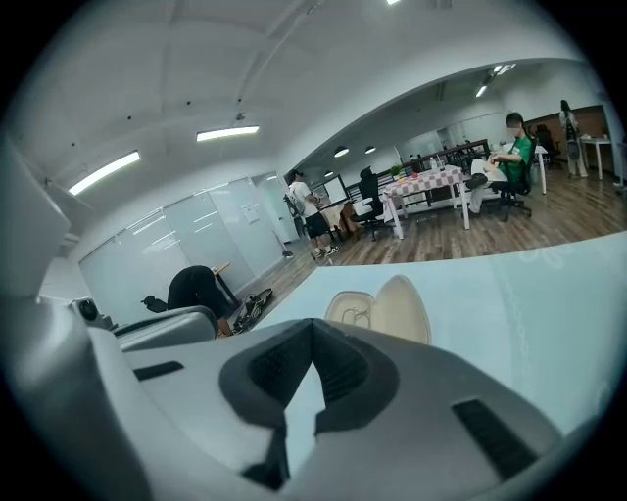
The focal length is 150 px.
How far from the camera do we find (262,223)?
354.8 cm

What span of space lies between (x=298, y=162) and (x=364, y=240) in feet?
8.759

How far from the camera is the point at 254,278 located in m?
3.293

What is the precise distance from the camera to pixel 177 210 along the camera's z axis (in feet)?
7.552

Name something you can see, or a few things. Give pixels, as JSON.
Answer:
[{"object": "glasses", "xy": [358, 316]}]

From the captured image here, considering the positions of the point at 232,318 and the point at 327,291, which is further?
the point at 232,318

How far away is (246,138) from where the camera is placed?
128.98 inches

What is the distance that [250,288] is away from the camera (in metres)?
2.927

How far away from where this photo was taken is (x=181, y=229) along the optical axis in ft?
7.720

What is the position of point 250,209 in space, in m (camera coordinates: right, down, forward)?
(-1.526, -0.918, 3.364)

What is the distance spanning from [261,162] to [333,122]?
2147mm

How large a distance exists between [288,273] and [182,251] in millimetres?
2175

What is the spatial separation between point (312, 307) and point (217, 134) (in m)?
2.971

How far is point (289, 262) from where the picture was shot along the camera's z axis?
10.990 ft

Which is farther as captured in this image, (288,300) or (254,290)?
(254,290)

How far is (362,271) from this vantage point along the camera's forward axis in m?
0.391

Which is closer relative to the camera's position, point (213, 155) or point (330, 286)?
point (330, 286)

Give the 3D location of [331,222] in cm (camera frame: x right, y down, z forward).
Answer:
(33.4, -45.6, 264.0)
